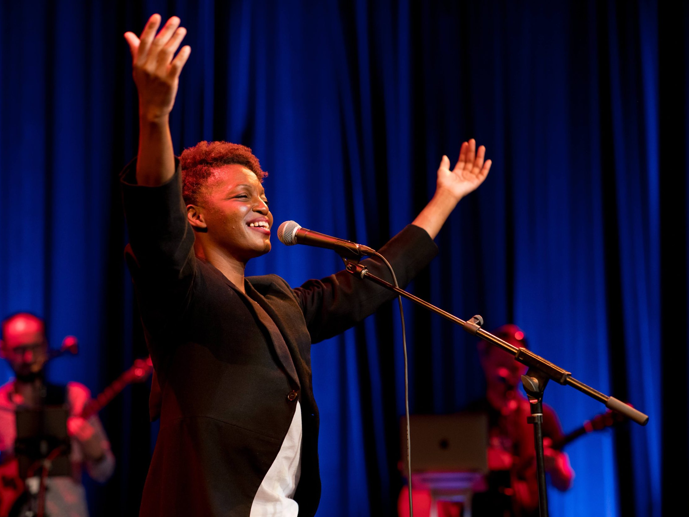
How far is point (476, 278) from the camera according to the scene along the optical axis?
472 cm

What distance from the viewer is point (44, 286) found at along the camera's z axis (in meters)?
4.44

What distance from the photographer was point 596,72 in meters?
4.87

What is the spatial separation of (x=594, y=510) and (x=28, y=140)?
3841 mm

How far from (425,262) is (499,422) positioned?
2345mm

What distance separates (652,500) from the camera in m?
4.41

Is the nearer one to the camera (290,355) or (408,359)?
(290,355)

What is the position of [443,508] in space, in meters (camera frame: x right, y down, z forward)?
(0.53, 1.35, 4.30)

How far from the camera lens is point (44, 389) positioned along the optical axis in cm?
398

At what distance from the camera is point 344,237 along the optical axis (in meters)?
4.57

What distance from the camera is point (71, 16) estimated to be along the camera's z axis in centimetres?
463

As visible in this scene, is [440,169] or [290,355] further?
[440,169]

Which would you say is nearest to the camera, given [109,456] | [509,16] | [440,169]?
[440,169]

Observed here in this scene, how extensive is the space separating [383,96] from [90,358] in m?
2.26

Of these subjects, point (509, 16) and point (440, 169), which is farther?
point (509, 16)

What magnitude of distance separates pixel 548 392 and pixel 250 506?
11.4 feet

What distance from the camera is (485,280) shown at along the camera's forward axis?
185 inches

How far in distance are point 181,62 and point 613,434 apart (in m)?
3.87

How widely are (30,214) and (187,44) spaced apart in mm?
1331

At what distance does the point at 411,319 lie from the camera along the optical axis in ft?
15.2

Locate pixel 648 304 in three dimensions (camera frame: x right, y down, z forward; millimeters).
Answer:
(1760, 269, 4638)

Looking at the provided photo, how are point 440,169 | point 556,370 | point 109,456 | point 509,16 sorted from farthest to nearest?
point 509,16, point 109,456, point 440,169, point 556,370

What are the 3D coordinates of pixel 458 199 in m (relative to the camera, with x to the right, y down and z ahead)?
(0.35, -0.18, 2.46)
